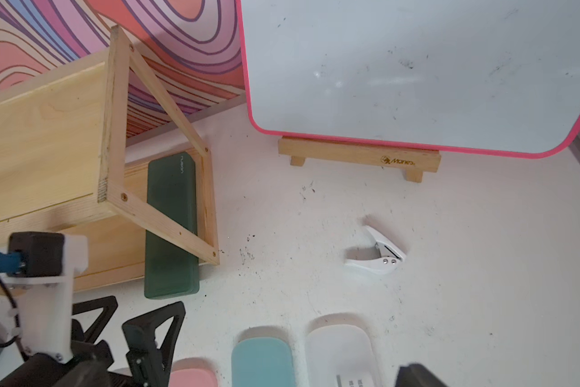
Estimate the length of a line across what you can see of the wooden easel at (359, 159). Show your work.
Actual span ≈ 19.2 cm
Endpoints: (279, 152), (437, 167)
Apparent span = √((437 - 279)² + (167 - 152)²) = 159 px
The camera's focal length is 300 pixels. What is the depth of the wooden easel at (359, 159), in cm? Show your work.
Depth = focal length × actual span / apparent span = 300 × 19.2 / 159 = 36.2 cm
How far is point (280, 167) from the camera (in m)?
0.462
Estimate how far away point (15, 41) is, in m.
0.415
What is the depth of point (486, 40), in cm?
28.0
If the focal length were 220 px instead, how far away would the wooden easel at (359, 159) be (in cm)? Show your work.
Depth = focal length × actual span / apparent span = 220 × 19.2 / 159 = 26.6 cm
